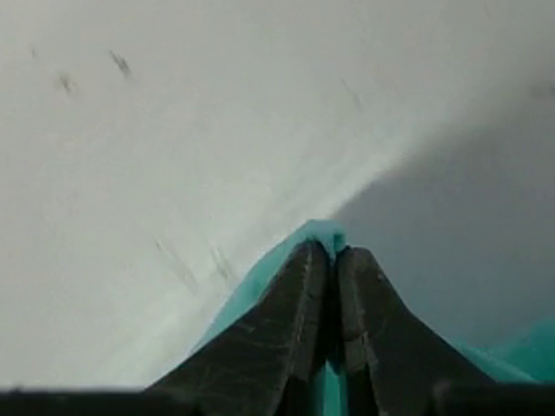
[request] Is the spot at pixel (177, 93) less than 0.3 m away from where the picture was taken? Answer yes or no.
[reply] yes
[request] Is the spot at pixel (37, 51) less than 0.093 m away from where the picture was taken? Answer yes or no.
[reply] no
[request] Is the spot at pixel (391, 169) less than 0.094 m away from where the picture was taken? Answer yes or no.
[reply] no
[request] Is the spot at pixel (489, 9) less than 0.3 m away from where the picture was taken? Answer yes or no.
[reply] yes
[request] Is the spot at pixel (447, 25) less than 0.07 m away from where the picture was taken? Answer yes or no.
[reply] no
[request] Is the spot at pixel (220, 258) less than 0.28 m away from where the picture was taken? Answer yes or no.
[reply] yes
